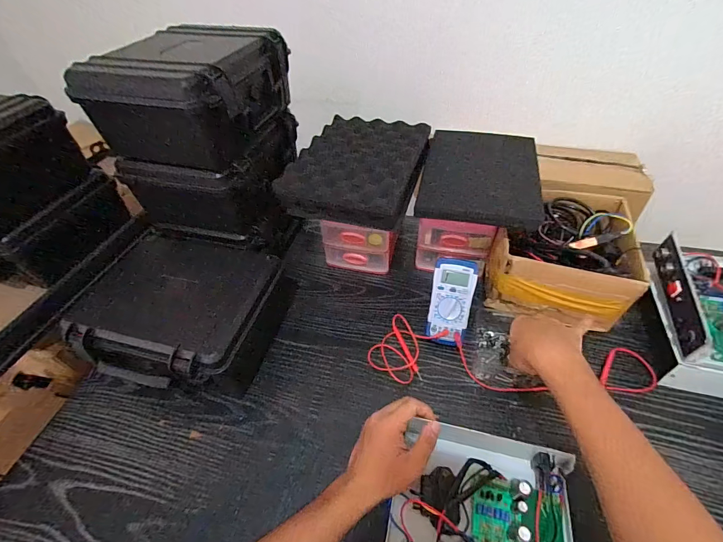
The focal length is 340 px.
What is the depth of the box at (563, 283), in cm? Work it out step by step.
Opposite edges: (485, 271), (648, 272)
True size ≈ 28.5 cm
Apparent size = √((648 − 485)² + (272 − 271)²) = 163 px
Distance = focal length × true size / apparent size = 340 × 28.5 / 163 = 59.4 cm
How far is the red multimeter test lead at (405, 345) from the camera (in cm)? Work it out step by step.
Opposite edges: (405, 318), (371, 367)
True size ≈ 9.8 cm
Apparent size = √((405 − 371)² + (367 − 318)²) = 60 px
Distance = focal length × true size / apparent size = 340 × 9.8 / 60 = 55.5 cm
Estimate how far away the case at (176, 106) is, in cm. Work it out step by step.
Opposite edges: (65, 92), (289, 101)
True size ≈ 36.2 cm
Apparent size = √((289 − 65)² + (101 − 92)²) = 224 px
Distance = focal length × true size / apparent size = 340 × 36.2 / 224 = 54.9 cm
